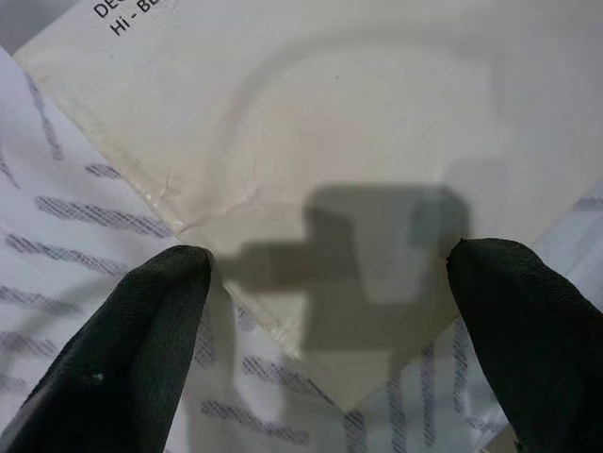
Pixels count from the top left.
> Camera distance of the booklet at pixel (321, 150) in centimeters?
Its depth is about 10.4 centimeters.
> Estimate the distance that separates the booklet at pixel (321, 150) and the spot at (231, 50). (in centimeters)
Around 3.7 centimeters.
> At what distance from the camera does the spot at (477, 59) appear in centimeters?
Somewhere near 10.6 centimeters.
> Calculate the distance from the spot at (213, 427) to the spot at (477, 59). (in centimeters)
Around 12.8 centimeters, point to point.
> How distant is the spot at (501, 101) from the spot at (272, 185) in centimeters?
It comes to 6.9 centimeters.
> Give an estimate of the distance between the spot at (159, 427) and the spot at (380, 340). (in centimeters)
That's roughly 5.9 centimeters.
